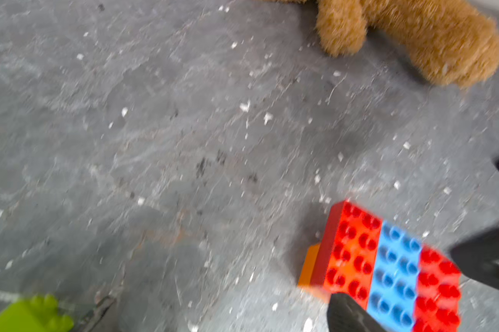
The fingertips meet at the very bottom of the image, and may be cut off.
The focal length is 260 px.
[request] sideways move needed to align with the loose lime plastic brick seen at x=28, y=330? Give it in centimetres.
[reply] 10.5 cm left or so.
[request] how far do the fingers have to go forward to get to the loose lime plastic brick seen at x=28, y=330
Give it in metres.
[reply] Estimated 0.022 m.
